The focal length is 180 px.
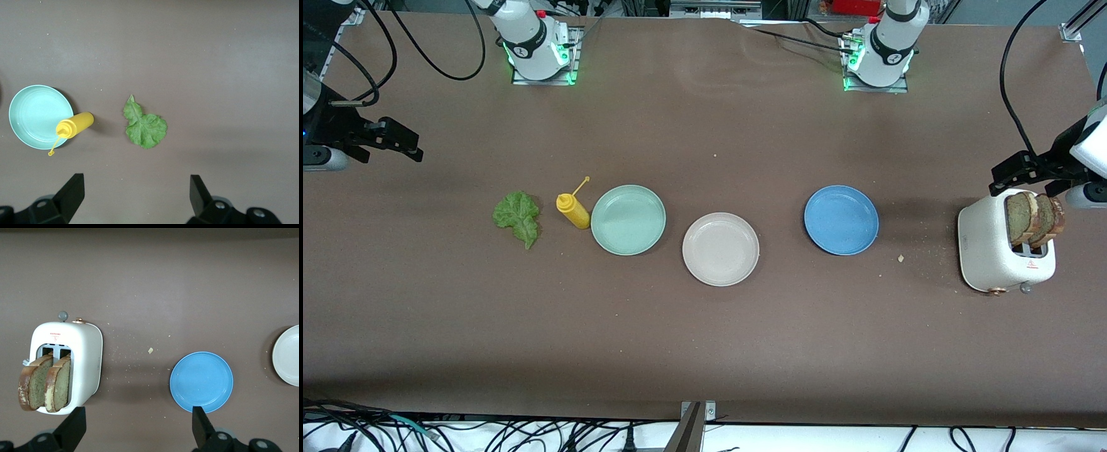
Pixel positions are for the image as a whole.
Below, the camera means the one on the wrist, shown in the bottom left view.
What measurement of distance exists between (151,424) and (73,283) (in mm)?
518

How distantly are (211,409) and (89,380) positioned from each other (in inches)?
15.17

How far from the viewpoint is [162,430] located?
1.960ft

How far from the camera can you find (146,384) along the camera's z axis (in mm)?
587

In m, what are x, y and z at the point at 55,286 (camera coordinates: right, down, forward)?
(-0.299, -0.173, 0.564)

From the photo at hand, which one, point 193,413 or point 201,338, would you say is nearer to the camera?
point 193,413

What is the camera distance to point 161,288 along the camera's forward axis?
566mm

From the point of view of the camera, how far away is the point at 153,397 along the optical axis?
1.935 feet

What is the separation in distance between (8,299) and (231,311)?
2.316 feet

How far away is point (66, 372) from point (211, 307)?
1.485 feet

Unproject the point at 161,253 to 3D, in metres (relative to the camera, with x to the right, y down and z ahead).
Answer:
(0.034, -0.273, 0.558)

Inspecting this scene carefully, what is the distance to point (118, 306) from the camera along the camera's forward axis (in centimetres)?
56.9

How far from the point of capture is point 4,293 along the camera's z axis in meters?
0.566

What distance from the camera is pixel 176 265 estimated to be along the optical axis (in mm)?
561

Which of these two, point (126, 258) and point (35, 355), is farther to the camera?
point (126, 258)

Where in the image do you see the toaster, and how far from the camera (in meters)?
[72, 363], 0.421 meters

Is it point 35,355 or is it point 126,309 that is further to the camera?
point 126,309

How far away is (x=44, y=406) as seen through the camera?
0.422 m
